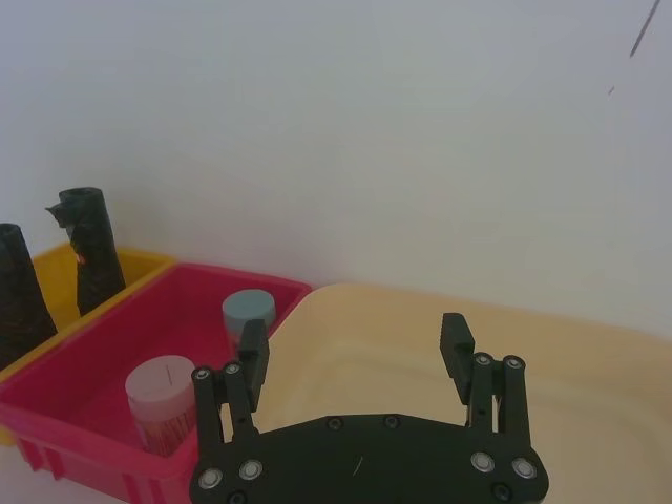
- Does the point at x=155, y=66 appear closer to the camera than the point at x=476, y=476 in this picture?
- no
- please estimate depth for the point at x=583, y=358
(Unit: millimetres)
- 383 mm, roughly.
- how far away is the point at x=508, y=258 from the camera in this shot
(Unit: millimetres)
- Looks like 373 mm.
